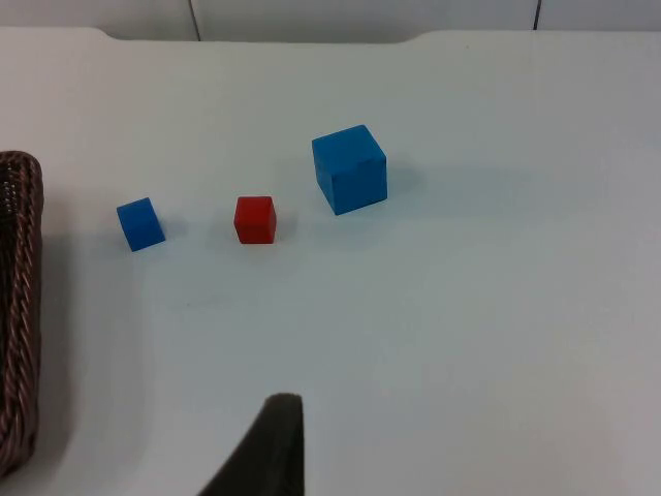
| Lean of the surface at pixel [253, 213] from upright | 84° |
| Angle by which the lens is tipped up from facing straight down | 42° |
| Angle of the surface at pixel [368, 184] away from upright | 0° |
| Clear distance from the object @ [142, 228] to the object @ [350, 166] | 13.8 cm |
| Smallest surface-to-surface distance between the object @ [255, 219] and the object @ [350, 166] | 4.5 cm |
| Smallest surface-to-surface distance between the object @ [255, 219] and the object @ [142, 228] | 6.5 cm |
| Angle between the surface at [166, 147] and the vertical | 90° |
